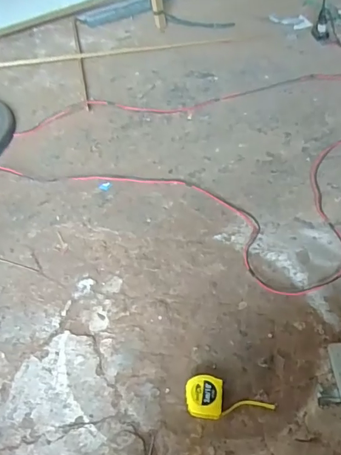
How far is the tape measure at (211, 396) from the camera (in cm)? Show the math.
Edges: (186, 405), (275, 405)
Actual size ≈ 14.4 cm
Size in the image = 275 − 186 = 89 px
Focal length ≈ 410 px
Distance from the camera = focal length × actual size ÷ size in the image = 410 × 14.4 ÷ 89 = 66.3 cm
